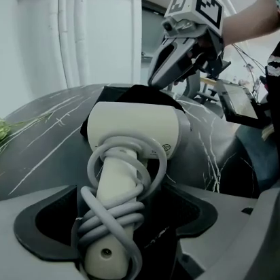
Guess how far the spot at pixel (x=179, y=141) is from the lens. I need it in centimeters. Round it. 12 centimeters
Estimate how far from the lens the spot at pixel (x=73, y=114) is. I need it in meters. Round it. 0.23 meters
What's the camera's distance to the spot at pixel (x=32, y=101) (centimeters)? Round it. 30 centimeters
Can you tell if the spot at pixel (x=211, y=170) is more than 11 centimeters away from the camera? Yes
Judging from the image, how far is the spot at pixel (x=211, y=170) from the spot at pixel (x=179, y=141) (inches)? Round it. 3 inches
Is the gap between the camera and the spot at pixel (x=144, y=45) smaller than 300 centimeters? Yes
